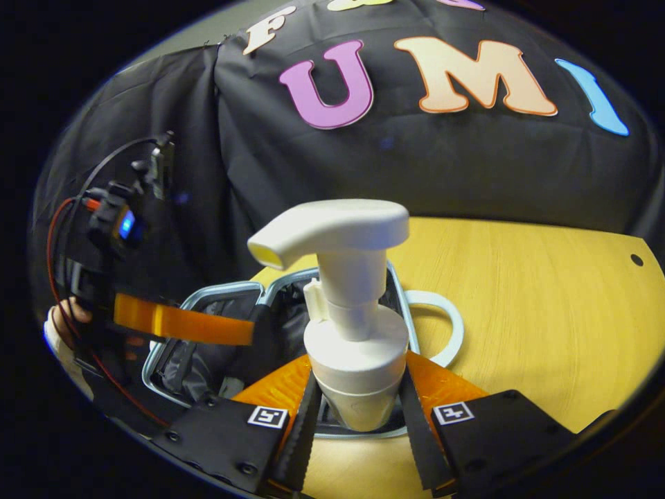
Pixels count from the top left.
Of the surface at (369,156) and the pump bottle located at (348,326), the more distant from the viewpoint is the surface at (369,156).
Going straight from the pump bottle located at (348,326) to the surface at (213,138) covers 98.9 cm.
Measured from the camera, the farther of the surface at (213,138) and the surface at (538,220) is the surface at (213,138).
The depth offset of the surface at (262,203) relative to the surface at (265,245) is 81.2 cm.
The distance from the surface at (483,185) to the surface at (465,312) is 37.5 cm.
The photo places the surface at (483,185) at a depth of 44.5 cm.
